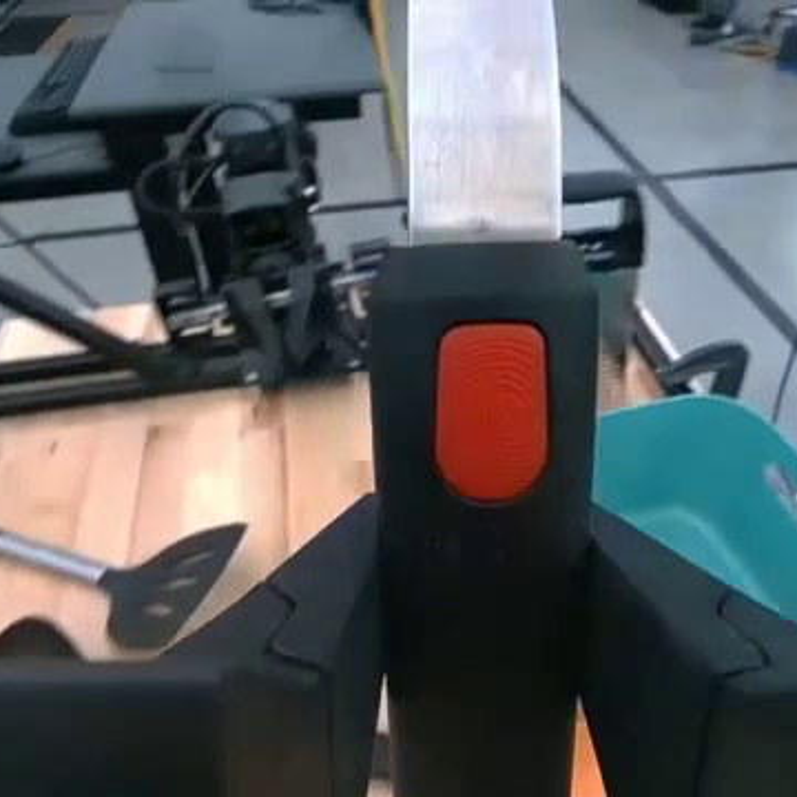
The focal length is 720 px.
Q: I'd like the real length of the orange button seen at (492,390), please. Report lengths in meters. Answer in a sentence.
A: The estimate for the length of the orange button seen at (492,390) is 0.020 meters.
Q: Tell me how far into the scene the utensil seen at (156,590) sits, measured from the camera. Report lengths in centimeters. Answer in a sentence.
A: Seen from the camera, the utensil seen at (156,590) lies at a depth of 56.0 centimeters.
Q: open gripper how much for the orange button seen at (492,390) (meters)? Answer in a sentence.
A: The physical width of the orange button seen at (492,390) comes out to 0.012 meters.
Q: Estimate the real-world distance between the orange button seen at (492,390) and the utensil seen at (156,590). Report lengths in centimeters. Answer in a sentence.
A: distance from the orange button seen at (492,390) to the utensil seen at (156,590) is roughly 54.6 centimeters
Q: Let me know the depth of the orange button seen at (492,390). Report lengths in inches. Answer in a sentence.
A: The orange button seen at (492,390) is at a depth of 3.1 inches.
